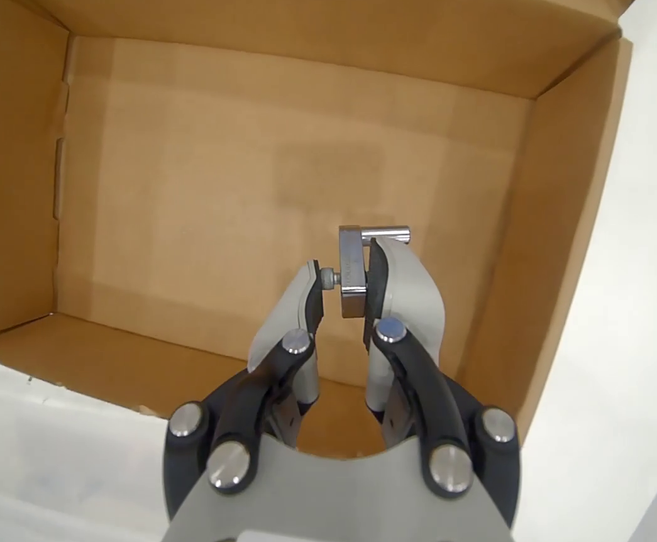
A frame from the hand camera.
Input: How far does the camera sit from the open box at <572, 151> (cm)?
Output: About 13.0 cm from the camera.
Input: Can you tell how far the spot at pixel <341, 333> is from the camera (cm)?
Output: Approximately 20.3 cm.
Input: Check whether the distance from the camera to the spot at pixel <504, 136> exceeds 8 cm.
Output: yes
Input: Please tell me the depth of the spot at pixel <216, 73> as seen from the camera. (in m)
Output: Approximately 0.182 m.
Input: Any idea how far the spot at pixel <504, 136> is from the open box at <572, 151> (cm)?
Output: approx 5.0 cm
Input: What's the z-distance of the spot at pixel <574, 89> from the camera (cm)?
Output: 13.5 cm, roughly.
